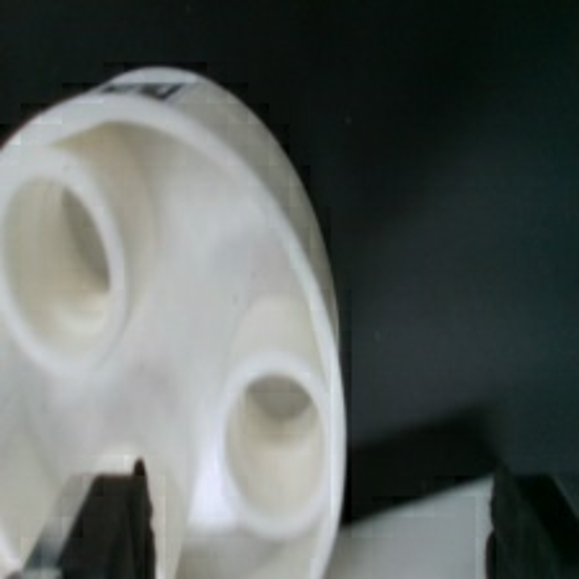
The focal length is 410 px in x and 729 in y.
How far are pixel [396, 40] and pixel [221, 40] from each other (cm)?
4.7 cm
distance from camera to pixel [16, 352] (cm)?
11.9 cm
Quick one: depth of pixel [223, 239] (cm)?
11.4 cm
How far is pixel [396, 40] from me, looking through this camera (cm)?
10.8 cm
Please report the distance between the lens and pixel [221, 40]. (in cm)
10.9 cm
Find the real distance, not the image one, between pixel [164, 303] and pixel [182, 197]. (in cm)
2.1 cm
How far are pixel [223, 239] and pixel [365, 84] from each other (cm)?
4.6 cm
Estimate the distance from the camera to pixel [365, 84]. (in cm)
11.1 cm
